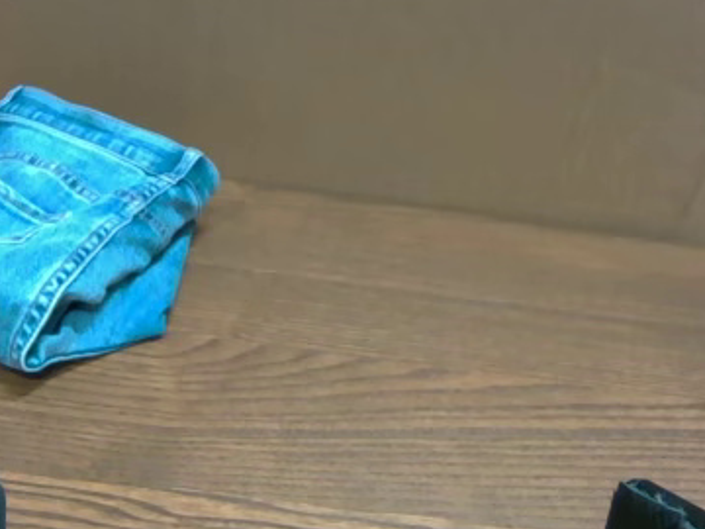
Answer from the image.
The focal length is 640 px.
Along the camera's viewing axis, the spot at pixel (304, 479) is 309 millimeters out.
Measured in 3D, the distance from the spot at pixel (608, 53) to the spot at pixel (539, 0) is 79 millimeters.
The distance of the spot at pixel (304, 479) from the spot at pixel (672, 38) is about 487 millimeters.
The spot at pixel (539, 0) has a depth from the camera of 537 millimeters.
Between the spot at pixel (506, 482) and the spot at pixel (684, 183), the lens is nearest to the spot at pixel (506, 482).
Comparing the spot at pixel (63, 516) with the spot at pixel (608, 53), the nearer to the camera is the spot at pixel (63, 516).
